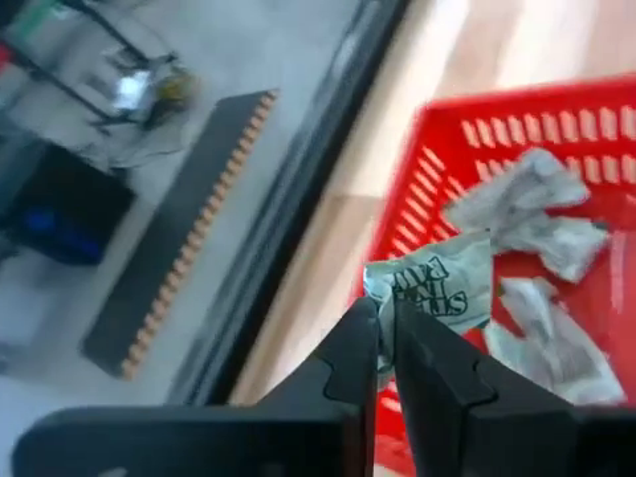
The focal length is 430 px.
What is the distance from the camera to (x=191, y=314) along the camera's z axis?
1690mm

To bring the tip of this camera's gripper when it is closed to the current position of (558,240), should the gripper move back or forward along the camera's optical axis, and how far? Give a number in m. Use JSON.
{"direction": "forward", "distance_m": 0.062}

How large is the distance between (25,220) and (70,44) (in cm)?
258.6

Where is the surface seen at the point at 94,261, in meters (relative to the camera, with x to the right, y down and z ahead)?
(-1.150, 0.120, 2.284)

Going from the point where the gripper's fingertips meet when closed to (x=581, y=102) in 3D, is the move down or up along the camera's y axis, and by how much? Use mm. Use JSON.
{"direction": "up", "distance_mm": 73}

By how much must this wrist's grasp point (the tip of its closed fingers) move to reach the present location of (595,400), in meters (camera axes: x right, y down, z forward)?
(0.083, 0.039, 0.039)

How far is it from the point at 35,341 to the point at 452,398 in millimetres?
2705

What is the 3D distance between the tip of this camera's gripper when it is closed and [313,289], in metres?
0.153

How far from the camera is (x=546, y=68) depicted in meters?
0.239

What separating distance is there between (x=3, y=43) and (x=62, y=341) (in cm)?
207.2

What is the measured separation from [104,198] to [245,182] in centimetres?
88.1

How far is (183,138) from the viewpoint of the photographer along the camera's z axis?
244.2 cm

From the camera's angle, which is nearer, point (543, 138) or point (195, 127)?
point (543, 138)

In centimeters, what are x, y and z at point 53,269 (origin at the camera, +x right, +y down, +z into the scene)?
(-152.6, 18.1, 256.8)

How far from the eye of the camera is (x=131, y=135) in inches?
112.52

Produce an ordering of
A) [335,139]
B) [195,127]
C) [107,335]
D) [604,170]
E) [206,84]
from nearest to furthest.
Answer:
[604,170]
[335,139]
[107,335]
[195,127]
[206,84]

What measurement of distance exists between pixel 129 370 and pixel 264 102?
1321 mm

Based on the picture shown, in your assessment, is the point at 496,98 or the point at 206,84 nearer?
the point at 496,98

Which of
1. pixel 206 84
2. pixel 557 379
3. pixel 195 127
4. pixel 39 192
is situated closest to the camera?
pixel 557 379

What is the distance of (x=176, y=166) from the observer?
231.8cm

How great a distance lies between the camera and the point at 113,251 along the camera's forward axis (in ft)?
7.396

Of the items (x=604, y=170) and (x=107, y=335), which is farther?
(x=107, y=335)

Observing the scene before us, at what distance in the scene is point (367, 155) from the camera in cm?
28.9

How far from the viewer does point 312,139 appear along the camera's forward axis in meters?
0.301

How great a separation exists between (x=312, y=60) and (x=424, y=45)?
192.7cm

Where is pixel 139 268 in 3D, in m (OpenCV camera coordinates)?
(-0.817, 0.138, 2.025)

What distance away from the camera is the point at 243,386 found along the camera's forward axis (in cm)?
25.6
